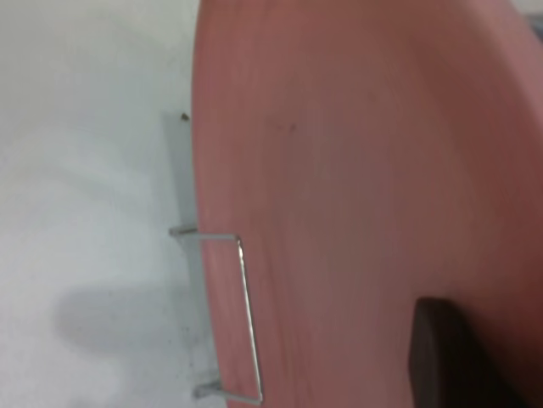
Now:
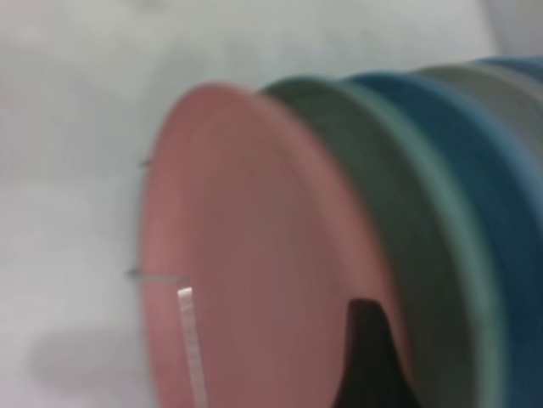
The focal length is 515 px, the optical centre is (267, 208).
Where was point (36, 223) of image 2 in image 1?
[79, 171]
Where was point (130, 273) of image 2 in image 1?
[176, 231]
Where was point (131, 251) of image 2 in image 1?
[176, 208]
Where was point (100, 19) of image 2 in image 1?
out of view
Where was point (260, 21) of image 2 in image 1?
out of view
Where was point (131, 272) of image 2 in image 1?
[178, 230]
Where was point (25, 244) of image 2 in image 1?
[65, 192]
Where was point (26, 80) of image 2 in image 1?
[75, 15]
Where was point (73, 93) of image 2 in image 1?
[123, 33]
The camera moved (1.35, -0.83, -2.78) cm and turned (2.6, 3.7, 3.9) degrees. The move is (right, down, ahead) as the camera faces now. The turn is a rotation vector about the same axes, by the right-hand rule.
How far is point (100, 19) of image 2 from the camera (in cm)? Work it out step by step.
In image 1: out of view, so can't triangulate
Depth ≈ 33.8 cm
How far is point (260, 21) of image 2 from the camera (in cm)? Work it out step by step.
In image 1: out of view, so can't triangulate
Depth ≈ 38.6 cm
